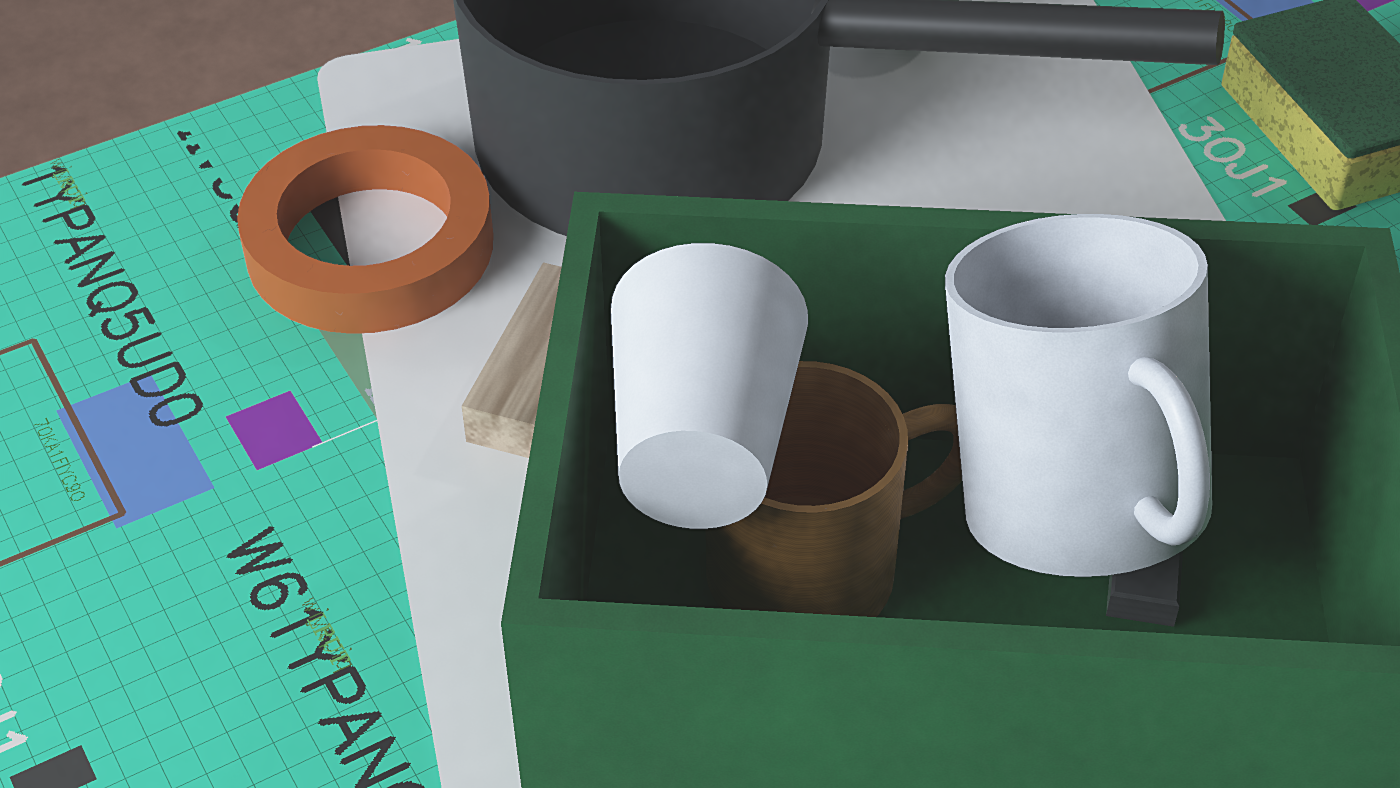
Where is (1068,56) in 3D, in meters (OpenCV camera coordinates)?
(0.153, -0.140, 0.872)

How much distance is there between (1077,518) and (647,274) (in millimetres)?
170

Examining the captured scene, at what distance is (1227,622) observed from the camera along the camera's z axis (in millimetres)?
790

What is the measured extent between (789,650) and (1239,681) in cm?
13.8

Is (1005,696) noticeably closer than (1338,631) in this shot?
Yes

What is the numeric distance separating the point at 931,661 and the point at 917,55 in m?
0.459

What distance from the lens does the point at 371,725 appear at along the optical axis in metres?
0.765

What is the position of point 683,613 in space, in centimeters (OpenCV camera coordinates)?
(-0.5, 6.8, 64.9)

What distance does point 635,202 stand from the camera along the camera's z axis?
77.8 cm

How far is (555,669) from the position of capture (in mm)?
663

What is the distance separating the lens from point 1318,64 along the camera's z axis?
3.162 feet

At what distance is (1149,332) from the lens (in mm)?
689

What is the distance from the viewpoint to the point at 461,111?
100.2cm

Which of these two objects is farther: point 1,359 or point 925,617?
point 1,359

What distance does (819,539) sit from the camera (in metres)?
0.738

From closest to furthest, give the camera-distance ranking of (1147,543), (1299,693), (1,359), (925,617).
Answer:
(1299,693) < (1147,543) < (925,617) < (1,359)

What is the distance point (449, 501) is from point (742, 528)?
146 mm
